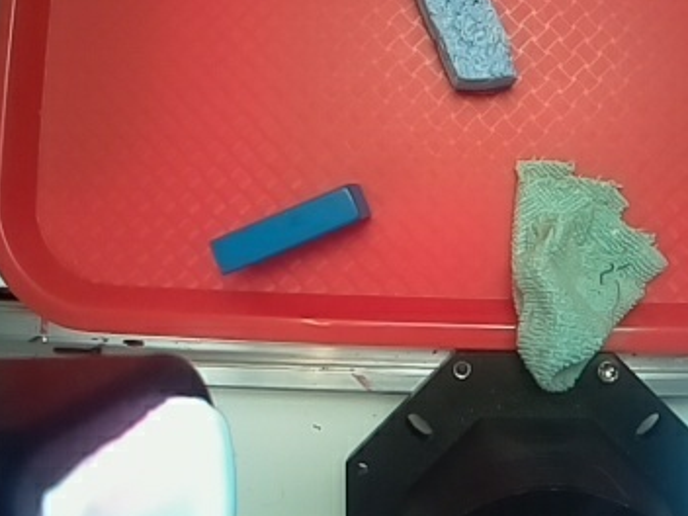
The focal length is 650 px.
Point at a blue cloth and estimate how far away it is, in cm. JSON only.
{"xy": [575, 268], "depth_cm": 26.8}
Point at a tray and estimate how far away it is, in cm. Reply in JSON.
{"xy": [14, 77], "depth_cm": 28.2}
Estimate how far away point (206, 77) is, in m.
0.29
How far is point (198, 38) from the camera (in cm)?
29.4
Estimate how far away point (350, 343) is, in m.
0.27
